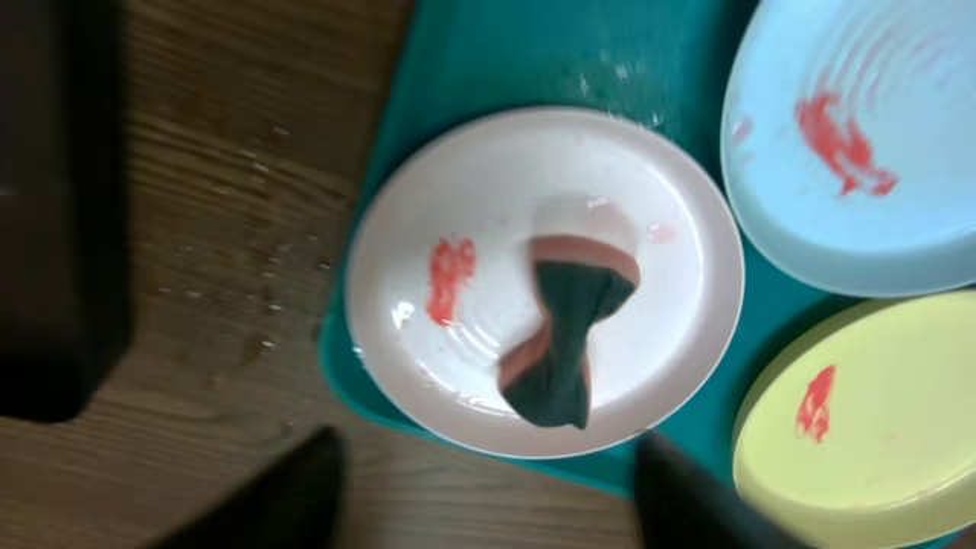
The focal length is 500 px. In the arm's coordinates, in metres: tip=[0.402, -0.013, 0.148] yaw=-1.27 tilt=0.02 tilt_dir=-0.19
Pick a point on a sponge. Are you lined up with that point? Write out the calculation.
Sponge: pixel (587, 275)
Where the gripper would land: (485, 211)
Offset right in the picture ≈ 0.046 m
Offset up in the picture ≈ -0.021 m
Picture right, in the arm's axes = (cos(yaw), sin(yaw)) = (cos(-1.27), sin(-1.27)) = (0.296, -0.955)
Picture up, in the arm's axes = (-sin(yaw), cos(yaw)) = (0.955, 0.296)
Move = offset right × picture right + offset up × picture up = 0.046 × (0.296, -0.955) + (-0.021) × (0.955, 0.296) = (-0.006, -0.050) m
Goal = tip + move = (0.402, -0.013) + (-0.006, -0.050) = (0.396, -0.063) m
Length of the move = √((-0.006)² + (-0.050)²) = 0.050 m
Lined up (within 0.02 m)? 0.050 ≥ 0.02, so no
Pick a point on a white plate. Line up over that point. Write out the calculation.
White plate: pixel (526, 176)
Where the gripper would land: (485, 211)
Offset right in the picture ≈ 0.019 m
Offset up in the picture ≈ 0.017 m
Picture right, in the arm's axes = (cos(yaw), sin(yaw)) = (cos(-1.27), sin(-1.27)) = (0.296, -0.955)
Picture up, in the arm's axes = (-sin(yaw), cos(yaw)) = (0.955, 0.296)
Move = offset right × picture right + offset up × picture up = 0.019 × (0.296, -0.955) + 0.017 × (0.955, 0.296) = (0.022, -0.013) m
Goal = tip + move = (0.402, -0.013) + (0.022, -0.013) = (0.424, -0.026) m
Length of the move = √(0.022² + (-0.013)²) = 0.026 m
Lined up before moving (within 0.02 m)? 0.026 ≥ 0.02, so no
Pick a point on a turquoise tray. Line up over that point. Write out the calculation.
Turquoise tray: pixel (629, 58)
Where the gripper would land: (485, 211)
Offset right in the picture ≈ 0.060 m
Offset up in the picture ≈ 0.066 m
Picture right, in the arm's axes = (cos(yaw), sin(yaw)) = (cos(-1.27), sin(-1.27)) = (0.296, -0.955)
Picture up, in the arm's axes = (-sin(yaw), cos(yaw)) = (0.955, 0.296)
Move = offset right × picture right + offset up × picture up = 0.060 × (0.296, -0.955) + 0.066 × (0.955, 0.296) = (0.081, -0.038) m
Goal = tip + move = (0.402, -0.013) + (0.081, -0.038) = (0.483, -0.051) m
Length of the move = √(0.081² + (-0.038)²) = 0.089 m
Lined up before moving (within 0.02 m)? 0.089 ≥ 0.02, so no
